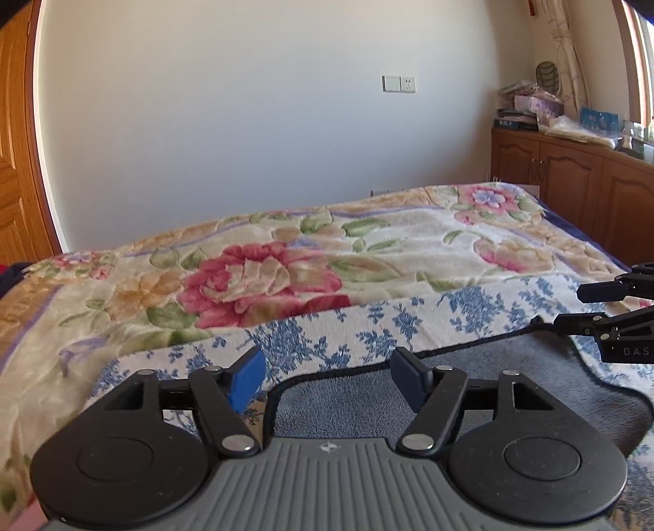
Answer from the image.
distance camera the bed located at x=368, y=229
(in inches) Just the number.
24.3
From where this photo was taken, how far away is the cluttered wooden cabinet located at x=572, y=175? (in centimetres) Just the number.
94.8
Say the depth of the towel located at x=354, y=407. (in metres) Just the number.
0.222
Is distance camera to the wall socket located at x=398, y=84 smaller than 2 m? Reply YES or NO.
YES
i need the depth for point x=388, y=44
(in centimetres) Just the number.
112.5
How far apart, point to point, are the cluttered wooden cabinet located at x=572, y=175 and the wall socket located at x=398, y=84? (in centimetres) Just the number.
92.6
